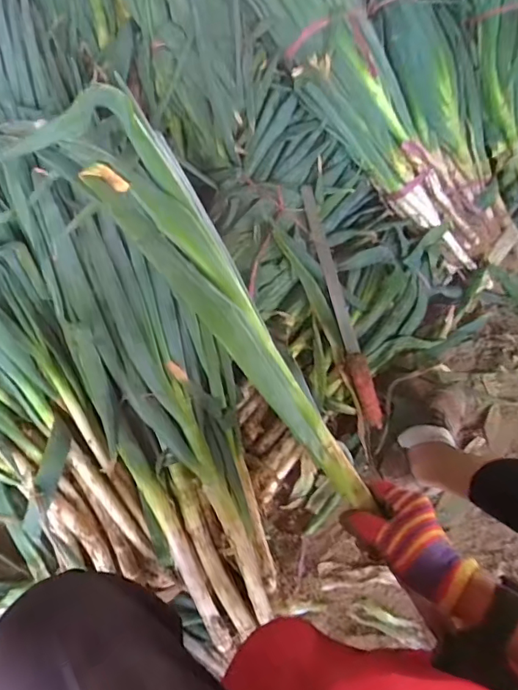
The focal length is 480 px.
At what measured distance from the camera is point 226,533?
2.313 ft

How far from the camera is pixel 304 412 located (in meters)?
0.474

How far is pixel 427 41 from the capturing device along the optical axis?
103.7cm

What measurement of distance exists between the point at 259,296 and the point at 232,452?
30.5 cm

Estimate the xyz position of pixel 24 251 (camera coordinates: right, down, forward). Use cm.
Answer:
(-36.8, -14.6, 74.6)

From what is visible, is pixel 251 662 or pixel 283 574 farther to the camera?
pixel 283 574

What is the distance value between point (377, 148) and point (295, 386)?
69.8cm

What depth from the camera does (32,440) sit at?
2.326 ft

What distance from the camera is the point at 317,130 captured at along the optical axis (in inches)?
38.66

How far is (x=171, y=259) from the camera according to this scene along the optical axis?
46.0cm

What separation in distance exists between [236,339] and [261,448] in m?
0.398

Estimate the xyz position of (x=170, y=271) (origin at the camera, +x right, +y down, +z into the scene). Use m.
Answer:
(-0.083, -0.069, 0.452)

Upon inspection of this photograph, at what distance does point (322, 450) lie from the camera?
0.474 meters

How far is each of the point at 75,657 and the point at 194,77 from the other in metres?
0.928

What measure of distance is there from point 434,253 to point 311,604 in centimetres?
71.5

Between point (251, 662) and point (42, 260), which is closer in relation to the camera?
point (251, 662)

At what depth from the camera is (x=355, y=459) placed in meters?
0.864

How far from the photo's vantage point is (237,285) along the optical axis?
484 mm

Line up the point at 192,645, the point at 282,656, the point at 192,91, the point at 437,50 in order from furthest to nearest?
the point at 437,50, the point at 192,91, the point at 192,645, the point at 282,656

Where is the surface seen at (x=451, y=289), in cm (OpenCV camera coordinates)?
(40.2, -11.5, 102.8)

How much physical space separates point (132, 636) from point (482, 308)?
948mm

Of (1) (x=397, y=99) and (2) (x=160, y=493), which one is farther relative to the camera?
(1) (x=397, y=99)

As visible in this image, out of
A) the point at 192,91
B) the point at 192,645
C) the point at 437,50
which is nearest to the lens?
the point at 192,645
